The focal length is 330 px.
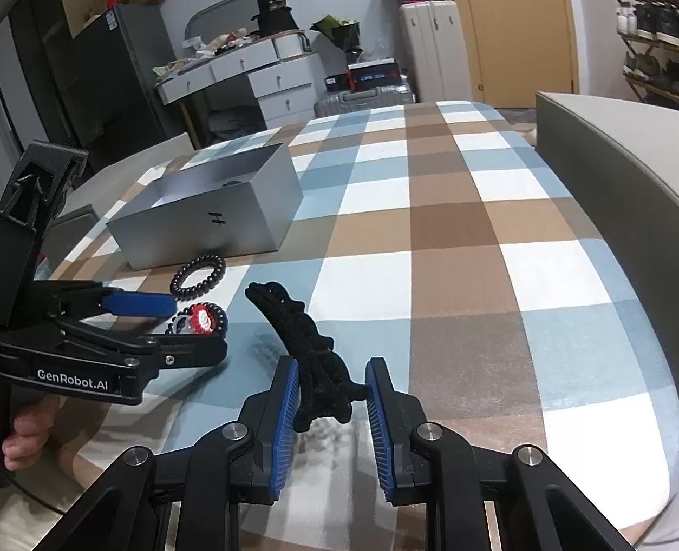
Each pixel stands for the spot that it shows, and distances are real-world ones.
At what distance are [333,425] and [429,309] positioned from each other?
0.085 meters

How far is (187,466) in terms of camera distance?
0.204 feet

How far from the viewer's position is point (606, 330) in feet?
0.456

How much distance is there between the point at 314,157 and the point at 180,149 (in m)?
0.484

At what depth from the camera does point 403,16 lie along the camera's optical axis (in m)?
1.245

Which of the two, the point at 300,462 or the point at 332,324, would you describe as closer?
the point at 300,462

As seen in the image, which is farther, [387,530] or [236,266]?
[236,266]

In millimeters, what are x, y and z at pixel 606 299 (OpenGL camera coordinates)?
(161, -13, -153)

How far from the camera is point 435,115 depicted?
48.8 cm

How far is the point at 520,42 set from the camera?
5.000 feet

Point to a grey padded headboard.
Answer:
(622, 165)

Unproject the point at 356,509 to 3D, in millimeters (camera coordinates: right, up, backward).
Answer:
(7, -94, -110)

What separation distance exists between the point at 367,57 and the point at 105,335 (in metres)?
1.855

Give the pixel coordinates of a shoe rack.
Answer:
(676, 40)

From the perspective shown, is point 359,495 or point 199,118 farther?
point 199,118

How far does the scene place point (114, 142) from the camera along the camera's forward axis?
1.869 m

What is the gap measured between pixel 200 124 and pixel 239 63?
0.681 m

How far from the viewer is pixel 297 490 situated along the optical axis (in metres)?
0.121

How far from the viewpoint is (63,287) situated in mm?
173
